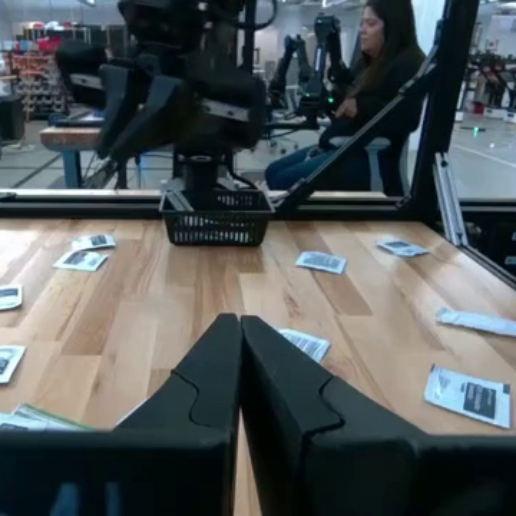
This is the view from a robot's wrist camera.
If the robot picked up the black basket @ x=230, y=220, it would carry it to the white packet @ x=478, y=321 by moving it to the right in the frame.
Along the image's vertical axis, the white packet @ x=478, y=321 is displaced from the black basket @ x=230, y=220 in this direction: down.
